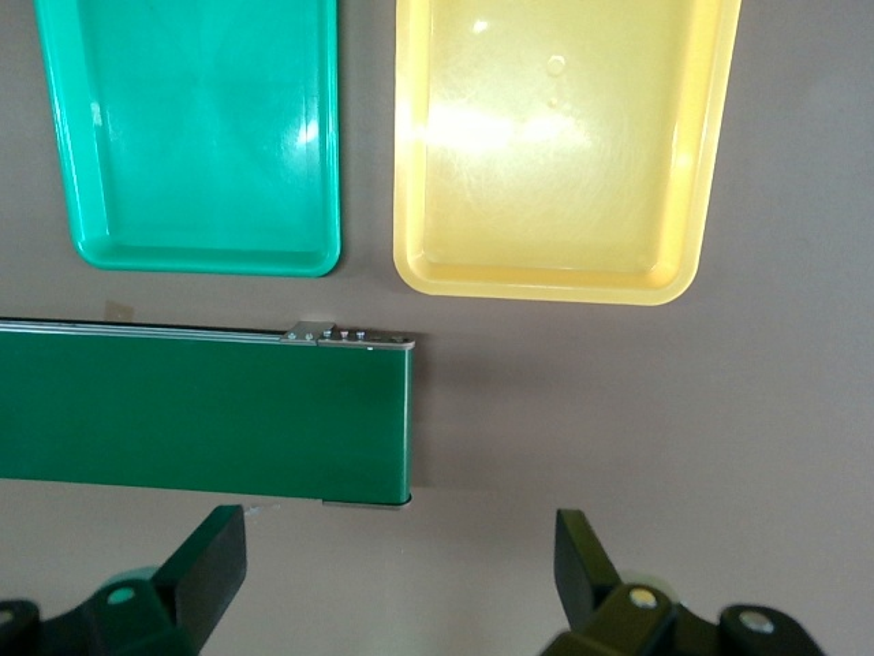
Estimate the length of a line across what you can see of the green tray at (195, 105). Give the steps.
Actual size ≈ 25.0 cm
Edges: (58, 138), (337, 138)
Apparent size = 337 - 58 = 279 px
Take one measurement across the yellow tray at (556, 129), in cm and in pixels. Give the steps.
Actual size ≈ 26.2 cm
Edges: (397, 148), (715, 152)
Apparent size = √((715 - 397)² + (152 - 148)²) = 318 px
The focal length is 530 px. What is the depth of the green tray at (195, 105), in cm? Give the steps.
Distance from the camera = focal length · actual size / apparent size = 530 · 25.0 / 279 = 47.5 cm
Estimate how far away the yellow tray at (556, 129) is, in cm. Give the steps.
Distance from the camera = focal length · actual size / apparent size = 530 · 26.2 / 318 = 43.7 cm
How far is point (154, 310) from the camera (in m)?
0.53
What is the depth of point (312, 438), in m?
0.47
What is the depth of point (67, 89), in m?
0.46
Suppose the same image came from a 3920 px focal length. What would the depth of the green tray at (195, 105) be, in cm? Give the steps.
Distance from the camera = focal length · actual size / apparent size = 3920 · 25.0 / 279 = 351.3 cm
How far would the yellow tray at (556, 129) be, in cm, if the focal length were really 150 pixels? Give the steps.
Distance from the camera = focal length · actual size / apparent size = 150 · 26.2 / 318 = 12.4 cm
